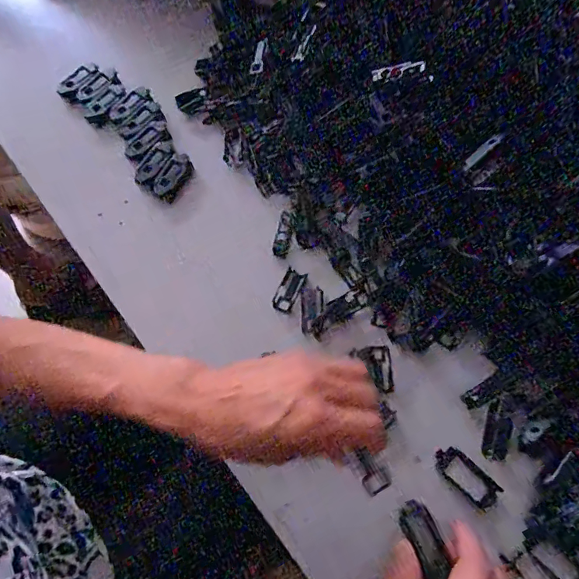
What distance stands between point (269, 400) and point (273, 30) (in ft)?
1.225

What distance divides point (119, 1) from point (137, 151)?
0.212 m

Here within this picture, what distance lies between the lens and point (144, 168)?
1.419ft

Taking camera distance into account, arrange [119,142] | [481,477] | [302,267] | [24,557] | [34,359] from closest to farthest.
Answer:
[24,557] → [34,359] → [481,477] → [302,267] → [119,142]

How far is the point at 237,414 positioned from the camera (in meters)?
0.266

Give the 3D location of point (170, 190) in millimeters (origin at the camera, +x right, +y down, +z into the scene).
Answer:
(-114, -95, 429)

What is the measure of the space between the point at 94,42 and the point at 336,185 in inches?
13.84

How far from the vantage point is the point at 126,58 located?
1.720 ft

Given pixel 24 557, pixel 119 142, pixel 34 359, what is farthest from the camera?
pixel 119 142

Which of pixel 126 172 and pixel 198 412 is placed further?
pixel 126 172

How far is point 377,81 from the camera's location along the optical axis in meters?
0.408

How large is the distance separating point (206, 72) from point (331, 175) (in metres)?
0.180

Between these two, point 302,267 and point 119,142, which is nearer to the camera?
point 302,267

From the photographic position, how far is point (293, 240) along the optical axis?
1.367 feet

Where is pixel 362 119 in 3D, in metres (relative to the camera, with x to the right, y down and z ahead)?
(0.068, -0.158, 0.416)

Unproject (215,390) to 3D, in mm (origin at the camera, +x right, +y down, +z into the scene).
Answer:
(-46, 63, 277)

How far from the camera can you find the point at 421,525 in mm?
319

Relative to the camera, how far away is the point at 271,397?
266 mm

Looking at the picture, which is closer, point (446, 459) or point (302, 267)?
point (446, 459)

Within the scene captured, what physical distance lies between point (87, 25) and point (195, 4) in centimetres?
13.3

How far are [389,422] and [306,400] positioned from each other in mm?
116

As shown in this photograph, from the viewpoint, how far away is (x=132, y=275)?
0.431m

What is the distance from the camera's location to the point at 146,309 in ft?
1.403
